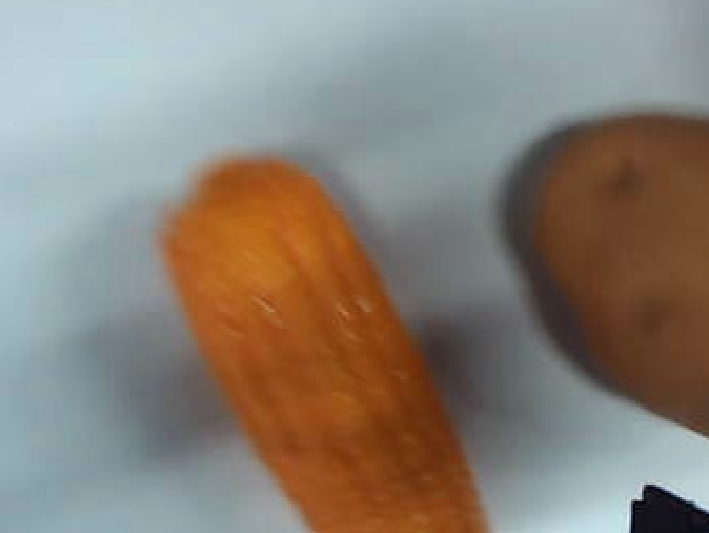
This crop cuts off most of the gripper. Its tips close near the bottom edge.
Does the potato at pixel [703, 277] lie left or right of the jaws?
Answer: My answer: right.
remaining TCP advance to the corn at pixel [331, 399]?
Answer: About 8.2 centimetres.
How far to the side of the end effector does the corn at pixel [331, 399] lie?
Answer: That's 0.4 centimetres right.
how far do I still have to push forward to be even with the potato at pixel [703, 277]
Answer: 8.2 centimetres from the fingertips.
